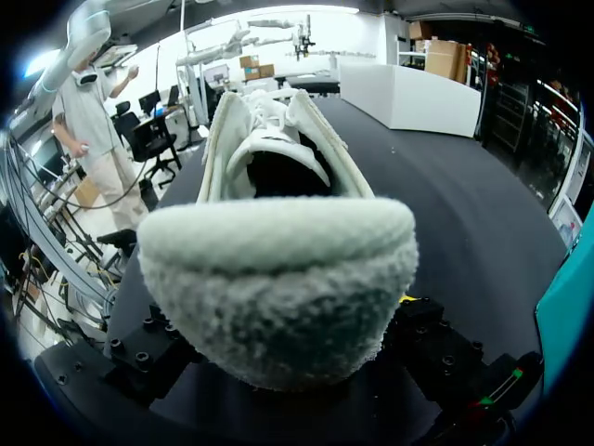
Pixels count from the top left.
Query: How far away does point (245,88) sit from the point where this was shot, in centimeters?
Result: Close to 282.7cm.
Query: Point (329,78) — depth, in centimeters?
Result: Approximately 144.8cm.
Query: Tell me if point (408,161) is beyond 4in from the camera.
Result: yes
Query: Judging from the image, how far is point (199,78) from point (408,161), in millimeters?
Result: Just about 2230mm.
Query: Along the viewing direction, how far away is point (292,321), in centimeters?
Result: I'd estimate 3.9cm.
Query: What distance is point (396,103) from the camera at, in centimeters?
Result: It's about 30.7cm away.
